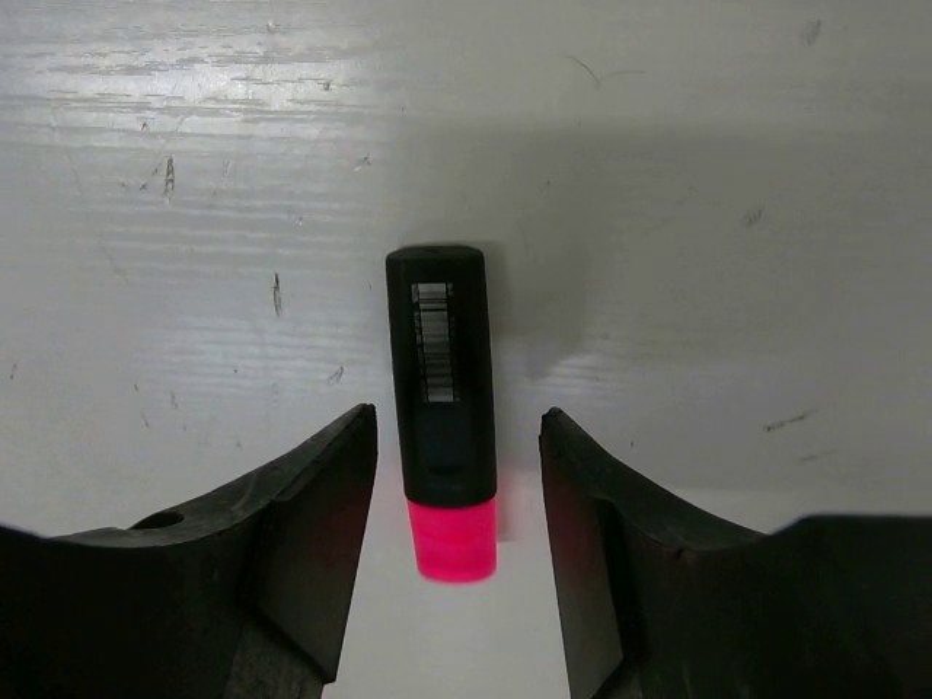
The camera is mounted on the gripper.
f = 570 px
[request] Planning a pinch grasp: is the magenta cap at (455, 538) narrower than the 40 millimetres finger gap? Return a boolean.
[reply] True
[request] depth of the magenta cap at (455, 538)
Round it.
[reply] Looks like 7 inches.
